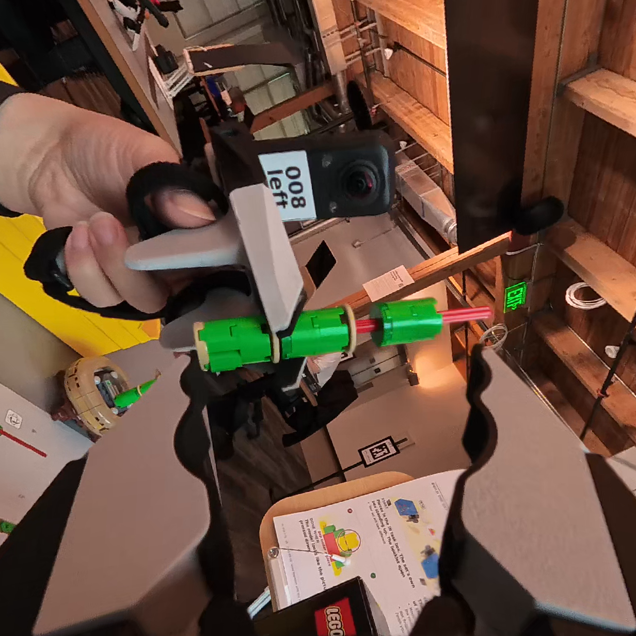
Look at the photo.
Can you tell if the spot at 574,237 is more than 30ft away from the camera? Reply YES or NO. NO.
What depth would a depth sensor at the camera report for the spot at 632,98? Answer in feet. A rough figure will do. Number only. 9
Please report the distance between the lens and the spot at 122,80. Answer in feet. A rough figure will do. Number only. 5
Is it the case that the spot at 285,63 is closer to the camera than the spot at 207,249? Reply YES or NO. NO.
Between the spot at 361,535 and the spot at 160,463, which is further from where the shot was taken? spot at 361,535
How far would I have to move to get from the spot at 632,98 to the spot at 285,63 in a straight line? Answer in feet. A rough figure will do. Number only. 7
